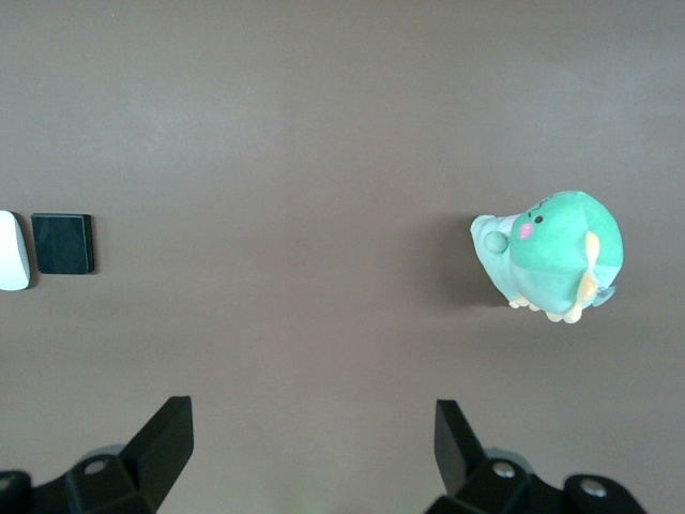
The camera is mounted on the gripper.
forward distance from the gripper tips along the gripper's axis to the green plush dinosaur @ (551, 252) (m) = 0.240
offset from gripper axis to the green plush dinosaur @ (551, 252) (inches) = right: 8.4 and up: 1.5
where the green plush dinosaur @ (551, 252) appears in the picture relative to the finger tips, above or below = above
